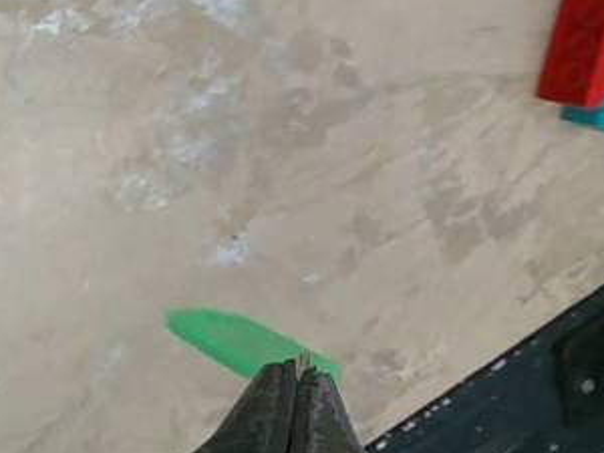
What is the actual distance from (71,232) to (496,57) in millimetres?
231

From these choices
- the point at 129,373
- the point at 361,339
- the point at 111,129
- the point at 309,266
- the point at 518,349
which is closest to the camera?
the point at 111,129

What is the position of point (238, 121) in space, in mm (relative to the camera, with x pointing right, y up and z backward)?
(-26, 43, -360)

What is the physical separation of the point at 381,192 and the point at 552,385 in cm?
20.3

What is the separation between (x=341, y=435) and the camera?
0.356 ft

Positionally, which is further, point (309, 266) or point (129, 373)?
point (309, 266)

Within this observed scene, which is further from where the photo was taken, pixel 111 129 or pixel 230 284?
pixel 230 284

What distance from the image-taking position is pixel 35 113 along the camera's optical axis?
31.1cm

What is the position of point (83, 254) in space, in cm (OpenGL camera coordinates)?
(-8.3, -1.1, -33.5)

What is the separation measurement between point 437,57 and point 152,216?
0.161 meters

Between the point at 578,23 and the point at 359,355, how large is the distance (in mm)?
205

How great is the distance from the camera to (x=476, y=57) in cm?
42.8

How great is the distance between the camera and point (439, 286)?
17.98 inches

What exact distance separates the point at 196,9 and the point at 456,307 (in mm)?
222

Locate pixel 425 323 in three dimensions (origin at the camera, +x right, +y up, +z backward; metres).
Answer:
(0.067, -0.052, -0.459)

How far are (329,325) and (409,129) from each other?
10.2 centimetres

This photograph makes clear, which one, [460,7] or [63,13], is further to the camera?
[460,7]

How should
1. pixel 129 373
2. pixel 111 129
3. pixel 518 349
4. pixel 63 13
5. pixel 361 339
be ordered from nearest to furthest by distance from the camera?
pixel 63 13 → pixel 111 129 → pixel 129 373 → pixel 361 339 → pixel 518 349

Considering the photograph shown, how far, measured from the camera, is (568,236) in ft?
1.676

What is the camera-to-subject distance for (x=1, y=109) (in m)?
0.304

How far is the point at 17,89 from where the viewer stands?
305 millimetres

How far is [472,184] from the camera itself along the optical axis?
0.450m

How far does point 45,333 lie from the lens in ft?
1.099
